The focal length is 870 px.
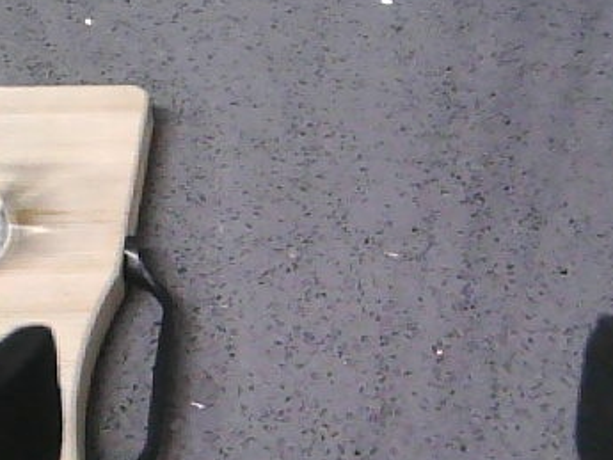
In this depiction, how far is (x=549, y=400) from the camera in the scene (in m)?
0.304

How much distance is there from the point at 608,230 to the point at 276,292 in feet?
0.444

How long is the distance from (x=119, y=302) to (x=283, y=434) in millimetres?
80

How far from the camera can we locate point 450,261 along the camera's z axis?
1.118ft

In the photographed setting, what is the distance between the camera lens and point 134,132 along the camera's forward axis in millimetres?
362

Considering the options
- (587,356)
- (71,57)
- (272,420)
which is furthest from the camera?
(71,57)

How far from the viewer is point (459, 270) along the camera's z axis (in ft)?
1.108

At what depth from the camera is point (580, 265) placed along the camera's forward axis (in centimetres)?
33.8

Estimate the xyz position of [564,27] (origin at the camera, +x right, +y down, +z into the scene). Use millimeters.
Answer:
(130, -102, 428)

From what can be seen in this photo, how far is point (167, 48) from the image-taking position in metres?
0.423

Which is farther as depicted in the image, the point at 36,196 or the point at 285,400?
the point at 36,196

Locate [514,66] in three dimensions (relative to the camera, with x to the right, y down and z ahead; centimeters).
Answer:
(10.0, -7.8, 41.1)

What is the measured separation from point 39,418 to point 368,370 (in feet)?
0.708

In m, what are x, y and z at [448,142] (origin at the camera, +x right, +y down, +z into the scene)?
(0.063, -0.038, 0.380)

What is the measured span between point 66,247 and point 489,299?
0.158 metres

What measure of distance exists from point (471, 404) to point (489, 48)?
0.190 metres

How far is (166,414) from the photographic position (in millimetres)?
304

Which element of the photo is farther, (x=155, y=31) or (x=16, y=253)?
(x=155, y=31)

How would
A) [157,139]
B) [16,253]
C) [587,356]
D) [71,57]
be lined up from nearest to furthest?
[587,356] < [16,253] < [157,139] < [71,57]

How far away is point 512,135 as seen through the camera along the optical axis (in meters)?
0.382

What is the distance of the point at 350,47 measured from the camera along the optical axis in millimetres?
421

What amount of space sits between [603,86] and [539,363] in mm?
155

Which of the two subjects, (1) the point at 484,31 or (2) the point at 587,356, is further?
(1) the point at 484,31
